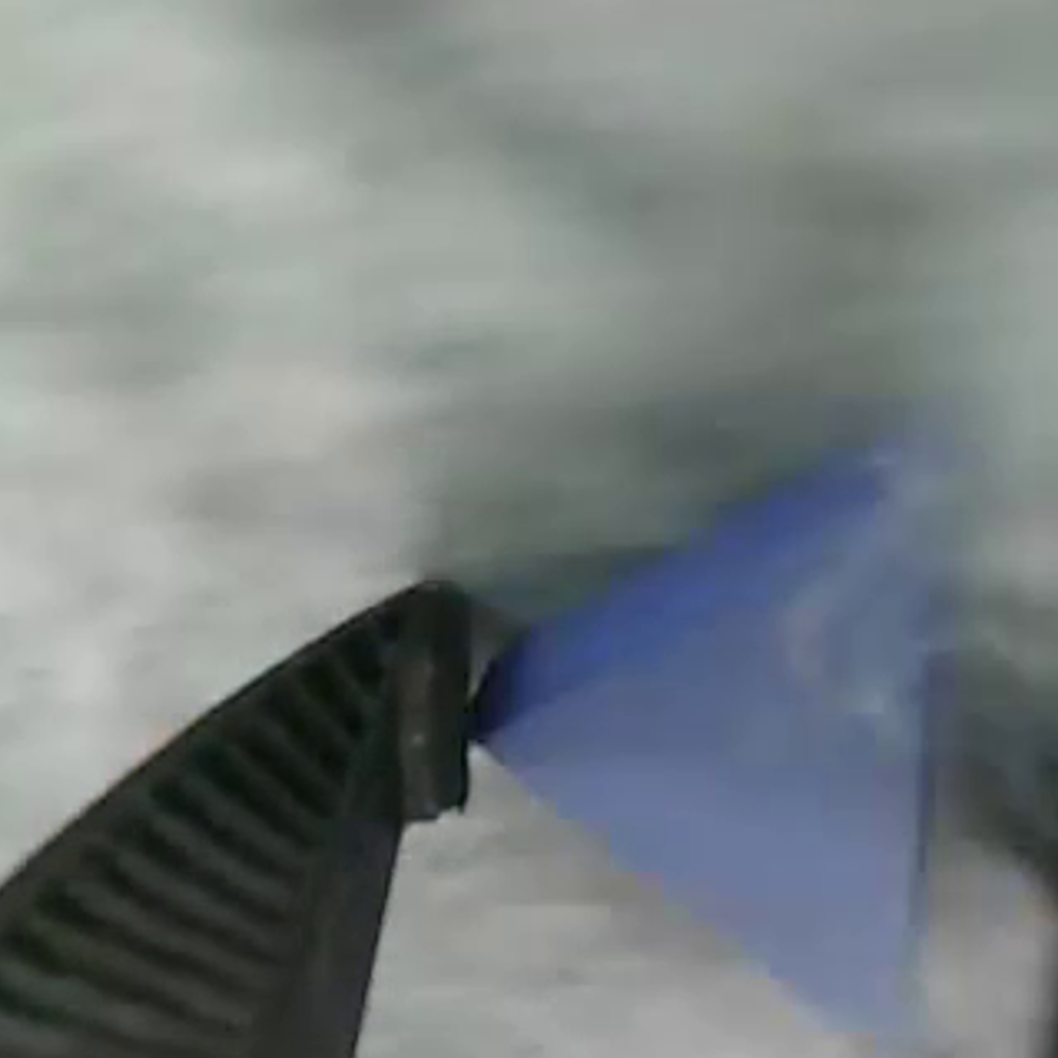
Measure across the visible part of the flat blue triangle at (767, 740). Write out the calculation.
Real size ≈ 3.4 cm
Endpoints: (478, 726), (929, 748)
Size in the image = √((929 - 478)² + (748 - 726)²) = 452 px
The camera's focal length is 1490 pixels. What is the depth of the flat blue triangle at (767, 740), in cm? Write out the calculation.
Distance from the camera = focal length · real size / size in the image = 1490 · 3.4 / 452 = 11.2 cm
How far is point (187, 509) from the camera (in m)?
0.113
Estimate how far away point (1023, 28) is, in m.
0.075
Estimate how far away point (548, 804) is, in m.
0.118
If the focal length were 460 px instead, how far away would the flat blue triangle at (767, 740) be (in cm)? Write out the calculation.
Distance from the camera = focal length · real size / size in the image = 460 · 3.4 / 452 = 3.5 cm
